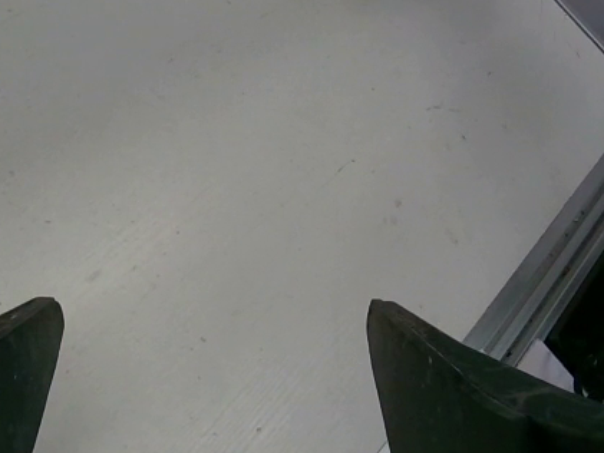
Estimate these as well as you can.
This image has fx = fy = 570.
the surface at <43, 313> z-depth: 0.13 metres.
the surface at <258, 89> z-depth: 0.43 metres.
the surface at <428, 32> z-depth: 0.53 metres.
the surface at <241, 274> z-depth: 0.37 metres.
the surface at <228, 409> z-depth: 0.34 metres.
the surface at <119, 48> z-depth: 0.39 metres.
